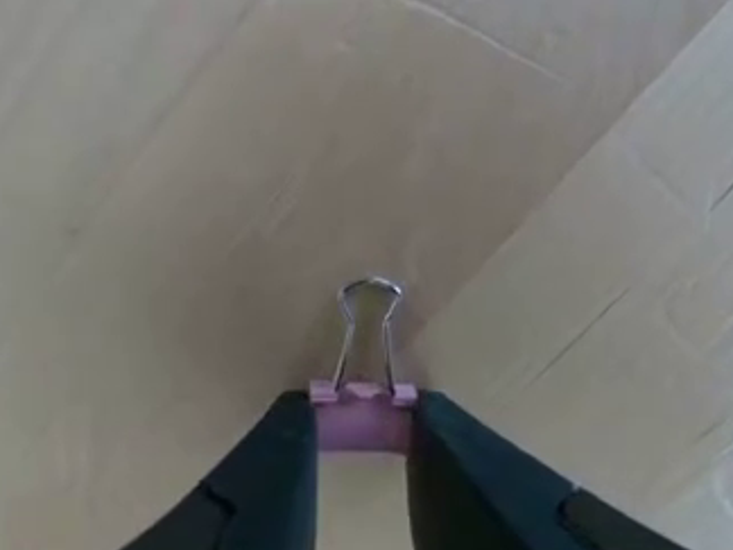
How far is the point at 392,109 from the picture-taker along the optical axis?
103 millimetres

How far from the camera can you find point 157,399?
0.11 metres

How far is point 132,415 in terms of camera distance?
0.11 m

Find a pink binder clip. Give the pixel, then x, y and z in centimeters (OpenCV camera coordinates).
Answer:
(365,385), at (0.0, 1.6, 10.9)

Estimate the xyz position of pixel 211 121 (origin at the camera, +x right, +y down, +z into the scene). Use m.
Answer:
(-0.022, -0.021, 0.100)

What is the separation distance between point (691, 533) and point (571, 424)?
2.8 centimetres

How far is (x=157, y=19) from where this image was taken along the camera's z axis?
9.6 centimetres

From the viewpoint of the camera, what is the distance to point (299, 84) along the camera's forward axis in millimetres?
101

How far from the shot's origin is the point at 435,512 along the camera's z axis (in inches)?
3.01

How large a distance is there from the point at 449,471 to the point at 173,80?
62 mm

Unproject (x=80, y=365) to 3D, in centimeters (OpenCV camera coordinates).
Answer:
(-4.3, 1.3, 10.4)

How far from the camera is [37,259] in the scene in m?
0.10

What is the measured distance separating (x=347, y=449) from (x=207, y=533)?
0.153ft

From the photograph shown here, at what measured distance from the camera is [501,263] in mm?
109

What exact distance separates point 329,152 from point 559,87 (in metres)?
0.03
